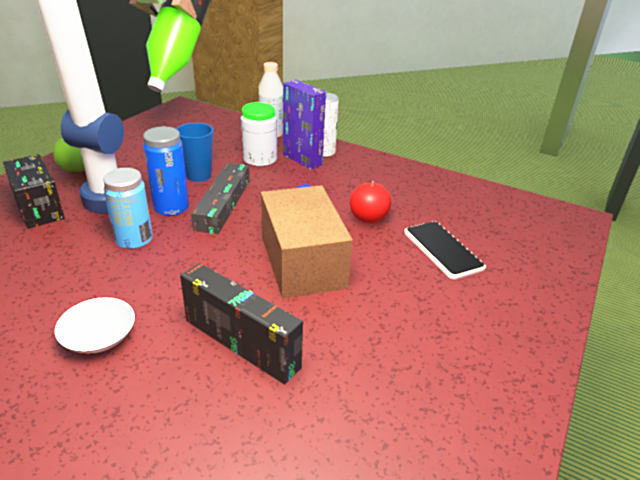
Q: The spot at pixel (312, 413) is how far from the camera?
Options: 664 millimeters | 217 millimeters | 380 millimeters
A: 664 millimeters
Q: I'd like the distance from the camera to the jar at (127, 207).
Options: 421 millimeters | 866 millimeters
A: 866 millimeters
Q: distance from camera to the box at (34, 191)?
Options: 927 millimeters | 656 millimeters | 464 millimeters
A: 927 millimeters
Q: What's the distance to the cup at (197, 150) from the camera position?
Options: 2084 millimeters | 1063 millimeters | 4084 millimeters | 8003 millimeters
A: 1063 millimeters
